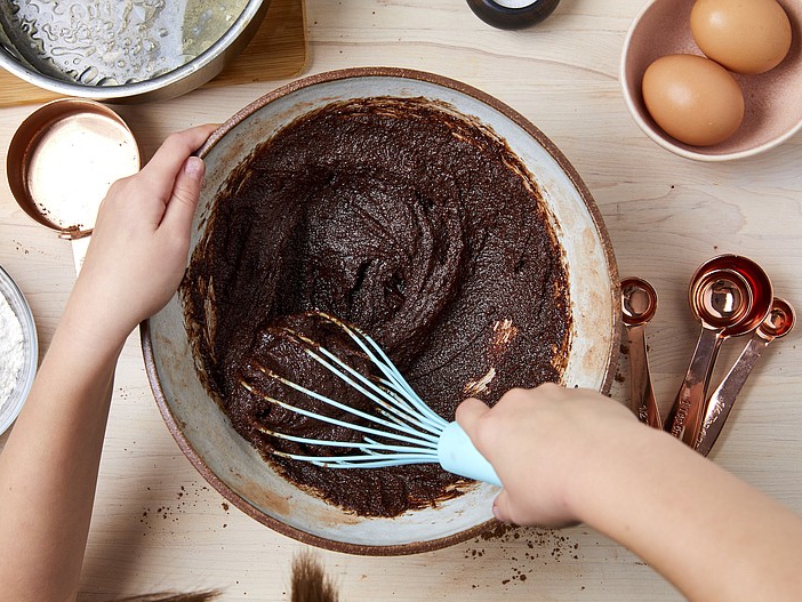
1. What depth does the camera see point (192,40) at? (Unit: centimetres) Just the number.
62.3
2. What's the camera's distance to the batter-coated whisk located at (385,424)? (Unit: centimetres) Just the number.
55.1
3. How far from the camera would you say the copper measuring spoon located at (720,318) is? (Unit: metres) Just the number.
0.608
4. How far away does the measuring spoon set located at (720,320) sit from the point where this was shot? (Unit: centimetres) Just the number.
60.8
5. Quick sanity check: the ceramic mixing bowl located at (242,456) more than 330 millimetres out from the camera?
yep
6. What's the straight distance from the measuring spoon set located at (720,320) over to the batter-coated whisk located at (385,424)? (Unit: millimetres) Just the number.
211
